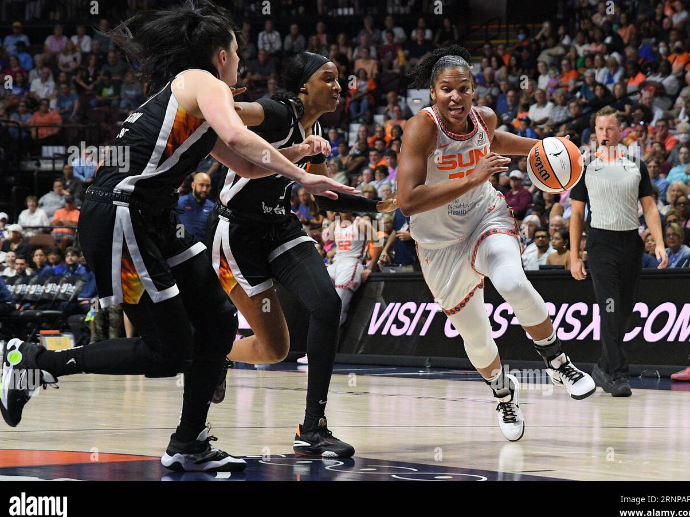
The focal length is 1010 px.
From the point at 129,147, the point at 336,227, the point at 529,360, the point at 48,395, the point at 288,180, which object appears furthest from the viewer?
the point at 336,227

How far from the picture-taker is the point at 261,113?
16.3 feet

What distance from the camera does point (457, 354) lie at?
11030 mm

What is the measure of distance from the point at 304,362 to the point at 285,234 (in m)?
6.88

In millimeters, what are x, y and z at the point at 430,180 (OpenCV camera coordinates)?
(477, -437, 5641)

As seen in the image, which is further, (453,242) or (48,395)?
(48,395)

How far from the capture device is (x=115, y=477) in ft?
13.0

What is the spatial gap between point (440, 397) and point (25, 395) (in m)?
4.23

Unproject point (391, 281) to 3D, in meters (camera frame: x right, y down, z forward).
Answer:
(0.53, 0.27, 11.75)

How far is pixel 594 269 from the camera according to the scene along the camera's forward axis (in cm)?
815

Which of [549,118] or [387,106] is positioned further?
[387,106]

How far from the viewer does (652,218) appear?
26.2 ft

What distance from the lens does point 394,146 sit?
52.2ft

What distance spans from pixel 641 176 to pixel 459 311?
123 inches

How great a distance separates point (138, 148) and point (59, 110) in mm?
17823

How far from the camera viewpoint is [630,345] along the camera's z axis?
9.80 m

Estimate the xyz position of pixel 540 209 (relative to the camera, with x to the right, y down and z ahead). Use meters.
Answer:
(2.46, -0.61, 12.76)

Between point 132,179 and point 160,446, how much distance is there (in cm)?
156

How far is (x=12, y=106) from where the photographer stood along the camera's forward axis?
2109 centimetres

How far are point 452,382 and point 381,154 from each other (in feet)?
22.9

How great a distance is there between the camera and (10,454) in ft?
15.0

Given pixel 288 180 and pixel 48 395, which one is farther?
pixel 48 395

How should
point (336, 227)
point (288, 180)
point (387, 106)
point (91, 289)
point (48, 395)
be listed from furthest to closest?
point (387, 106)
point (91, 289)
point (336, 227)
point (48, 395)
point (288, 180)
